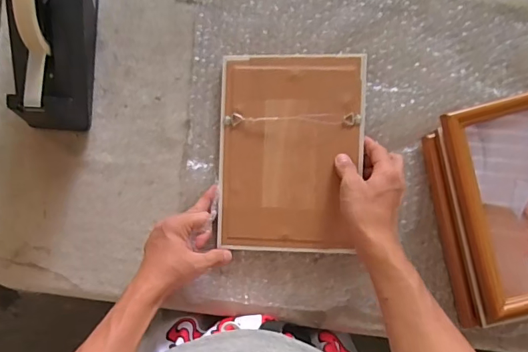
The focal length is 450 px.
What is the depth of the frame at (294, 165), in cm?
53.2
